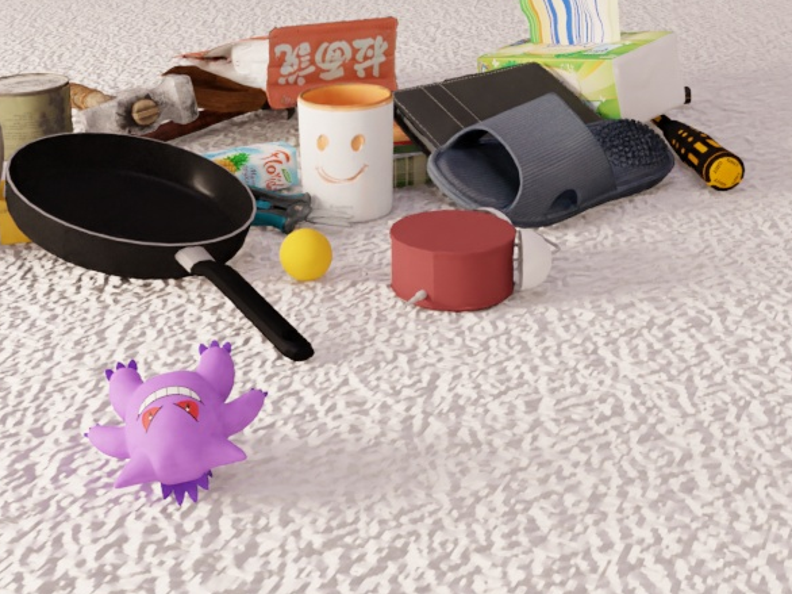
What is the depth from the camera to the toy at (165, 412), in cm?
68.9
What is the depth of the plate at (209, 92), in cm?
134.6
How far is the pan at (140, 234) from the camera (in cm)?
95.4
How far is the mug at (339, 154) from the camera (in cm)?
108.9
